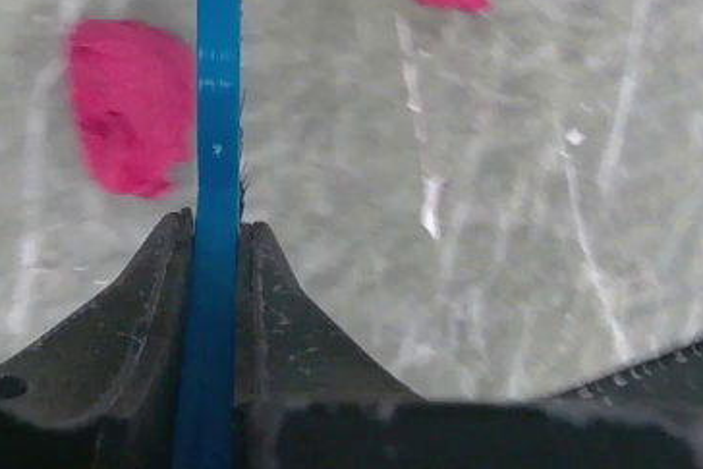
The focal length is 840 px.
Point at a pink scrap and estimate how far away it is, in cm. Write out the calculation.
Location: (130, 64)
Opposite edges: (130, 22), (130, 193)
Span in pixels = 193 - 22 = 171 px
True span ~ 6.6 cm
Depth = focal length * true span / span in pixels = 840 * 6.6 / 171 = 32.4 cm
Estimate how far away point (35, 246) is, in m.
0.346
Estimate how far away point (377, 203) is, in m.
0.391
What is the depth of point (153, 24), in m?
0.348
